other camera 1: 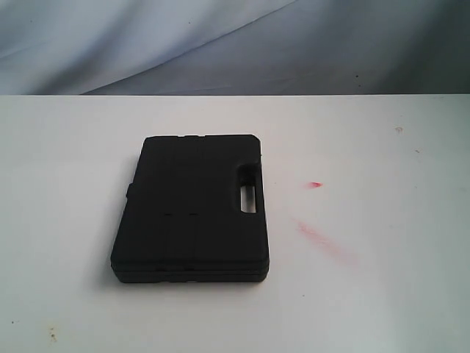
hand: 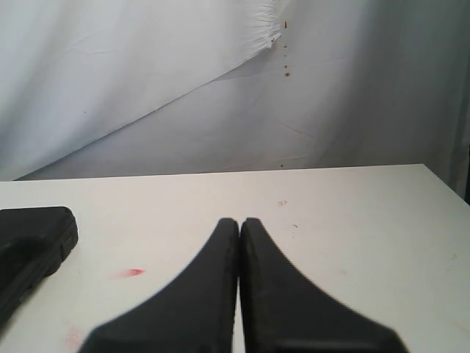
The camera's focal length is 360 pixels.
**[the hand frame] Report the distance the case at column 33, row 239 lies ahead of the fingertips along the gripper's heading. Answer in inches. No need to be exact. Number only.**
11

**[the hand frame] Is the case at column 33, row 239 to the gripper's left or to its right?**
left

